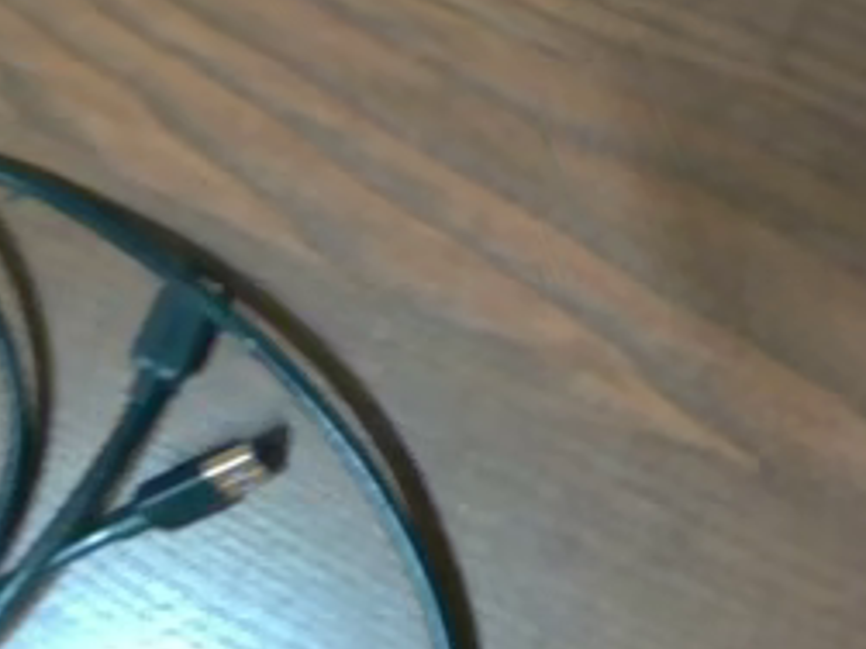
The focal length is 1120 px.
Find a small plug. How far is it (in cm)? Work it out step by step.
Pixel: (198, 488)
Endpoints: (140, 513), (286, 450)
Apparent span = √((286 - 140)² + (513 - 450)²) = 159 px
Physical span ≈ 3.8 cm
Distance from the camera = focal length × physical span / apparent span = 1120 × 3.8 / 159 = 26.8 cm
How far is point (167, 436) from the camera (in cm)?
27.4
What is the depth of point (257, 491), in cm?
26.7
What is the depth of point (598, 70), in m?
0.27
